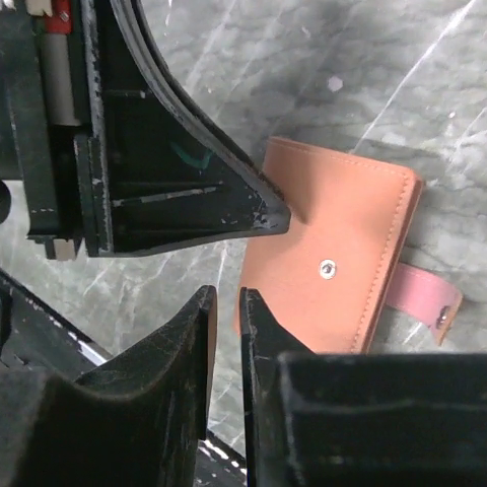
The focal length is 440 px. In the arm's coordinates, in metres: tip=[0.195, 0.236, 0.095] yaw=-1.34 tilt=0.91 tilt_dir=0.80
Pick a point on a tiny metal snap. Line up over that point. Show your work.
Tiny metal snap: pixel (328, 266)
Where the gripper would land: (319, 264)
Error right in the picture ≈ 0.004 m
Error up in the picture ≈ 0.000 m
Picture right, in the arm's axes = (cos(yaw), sin(yaw)) = (cos(-1.34), sin(-1.34)) = (0.229, -0.973)
Picture up, in the arm's axes = (-sin(yaw), cos(yaw)) = (0.973, 0.229)
Move = error right * picture right + error up * picture up = 0.004 * (0.229, -0.973) + 0.000 * (0.973, 0.229) = (0.001, -0.004) m
New position = tip + move = (0.195, 0.236) + (0.001, -0.004) = (0.196, 0.232) m
Distance to move = sqrt(0.001^2 + (-0.004)^2) = 0.004 m
Lined up to begin with (within 0.02 m)? 0.004 < 0.02, so yes
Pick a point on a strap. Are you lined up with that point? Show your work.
Strap: pixel (424, 296)
Where the gripper would land: (319, 264)
Error right in the picture ≈ 0.043 m
Error up in the picture ≈ -0.012 m
Picture right, in the arm's axes = (cos(yaw), sin(yaw)) = (cos(-1.34), sin(-1.34)) = (0.229, -0.973)
Picture up, in the arm's axes = (-sin(yaw), cos(yaw)) = (0.973, 0.229)
Move = error right * picture right + error up * picture up = 0.043 * (0.229, -0.973) + (-0.012) * (0.973, 0.229) = (-0.002, -0.045) m
New position = tip + move = (0.195, 0.236) + (-0.002, -0.045) = (0.193, 0.191) m
Distance to move = sqrt((-0.002)^2 + (-0.045)^2) = 0.045 m
Lined up (within 0.02 m)? 0.045 >= 0.02, so no
